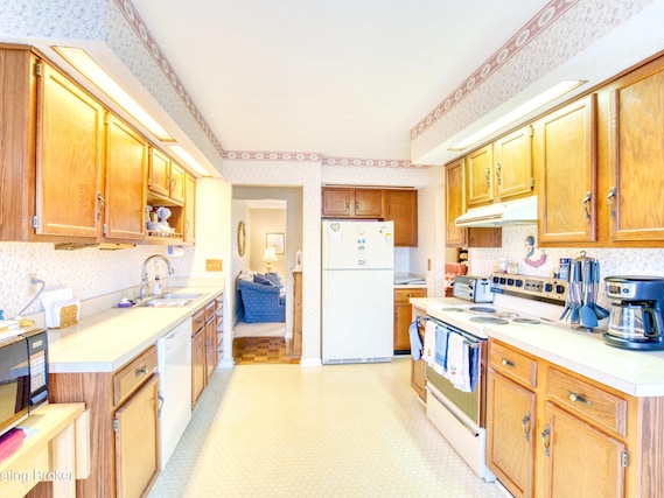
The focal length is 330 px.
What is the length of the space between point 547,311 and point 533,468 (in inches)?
36.8

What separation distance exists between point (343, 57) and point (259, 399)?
2653 mm

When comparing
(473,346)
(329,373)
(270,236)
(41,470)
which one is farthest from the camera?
(270,236)

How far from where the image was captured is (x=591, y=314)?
1746mm

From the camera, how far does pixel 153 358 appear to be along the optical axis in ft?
5.50

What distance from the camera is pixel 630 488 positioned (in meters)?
1.15

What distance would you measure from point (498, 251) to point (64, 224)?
2.91 m

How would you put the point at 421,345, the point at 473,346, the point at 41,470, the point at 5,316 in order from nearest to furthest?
the point at 41,470 → the point at 5,316 → the point at 473,346 → the point at 421,345

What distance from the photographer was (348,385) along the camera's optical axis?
3129 mm

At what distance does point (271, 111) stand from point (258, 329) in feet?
11.9

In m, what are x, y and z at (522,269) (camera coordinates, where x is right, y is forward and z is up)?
(1.42, 2.51, -0.16)

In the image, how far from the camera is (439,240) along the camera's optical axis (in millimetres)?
3900

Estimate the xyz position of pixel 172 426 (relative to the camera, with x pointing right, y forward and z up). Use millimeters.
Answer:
(-973, 1928, -1075)

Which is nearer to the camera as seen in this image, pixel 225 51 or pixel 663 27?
pixel 663 27

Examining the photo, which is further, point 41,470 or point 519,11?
point 519,11

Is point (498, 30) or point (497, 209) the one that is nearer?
point (498, 30)

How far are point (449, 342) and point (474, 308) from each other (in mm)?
523

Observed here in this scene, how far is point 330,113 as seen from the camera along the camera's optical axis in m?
2.56

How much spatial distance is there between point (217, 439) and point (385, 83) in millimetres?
2622

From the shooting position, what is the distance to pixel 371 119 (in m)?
2.68

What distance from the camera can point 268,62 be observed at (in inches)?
72.2

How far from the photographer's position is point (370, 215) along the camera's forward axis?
4.24 m

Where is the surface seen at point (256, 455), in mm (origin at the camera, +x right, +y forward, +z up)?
(-485, 2043, -1309)
